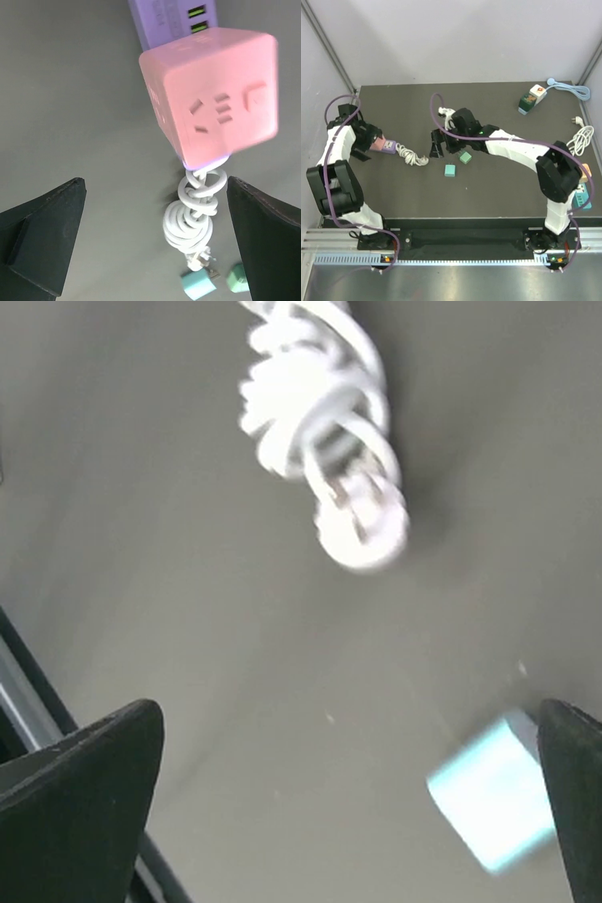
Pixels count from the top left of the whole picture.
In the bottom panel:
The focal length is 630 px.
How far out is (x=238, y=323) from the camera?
0.31m

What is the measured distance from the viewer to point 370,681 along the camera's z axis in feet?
0.90

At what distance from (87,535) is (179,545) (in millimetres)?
75

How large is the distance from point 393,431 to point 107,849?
203 mm

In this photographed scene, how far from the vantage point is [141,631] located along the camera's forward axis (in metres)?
0.36

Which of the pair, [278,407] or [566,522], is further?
[278,407]

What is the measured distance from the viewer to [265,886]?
0.31 metres

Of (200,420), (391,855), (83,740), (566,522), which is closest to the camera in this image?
(83,740)

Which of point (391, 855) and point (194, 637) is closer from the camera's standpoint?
point (391, 855)

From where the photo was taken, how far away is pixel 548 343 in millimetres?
229

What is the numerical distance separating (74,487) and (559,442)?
27.9cm

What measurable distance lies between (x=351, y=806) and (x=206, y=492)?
0.561 ft

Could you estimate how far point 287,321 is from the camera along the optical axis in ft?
0.81

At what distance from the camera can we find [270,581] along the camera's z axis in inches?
12.04

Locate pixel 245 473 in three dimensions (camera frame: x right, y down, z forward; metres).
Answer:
(-0.026, -0.062, 0.312)

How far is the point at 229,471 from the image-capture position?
1.044 ft

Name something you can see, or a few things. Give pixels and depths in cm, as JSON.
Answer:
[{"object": "teal plug", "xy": [492, 789], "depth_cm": 21.8}]

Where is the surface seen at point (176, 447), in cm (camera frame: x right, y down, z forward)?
(-6.4, -8.0, 33.8)
